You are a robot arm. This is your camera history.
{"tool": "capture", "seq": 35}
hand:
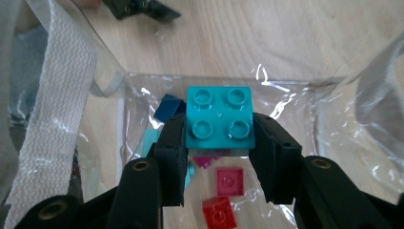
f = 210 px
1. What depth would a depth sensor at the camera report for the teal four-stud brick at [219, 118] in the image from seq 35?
10.3 cm
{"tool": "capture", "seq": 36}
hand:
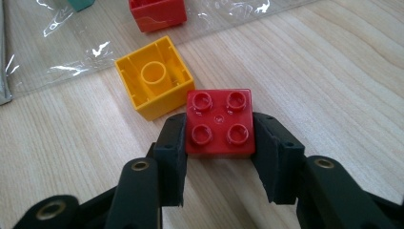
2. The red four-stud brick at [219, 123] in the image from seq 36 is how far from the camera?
8.5 cm
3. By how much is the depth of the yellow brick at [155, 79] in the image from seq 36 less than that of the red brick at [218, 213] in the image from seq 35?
11.2 cm
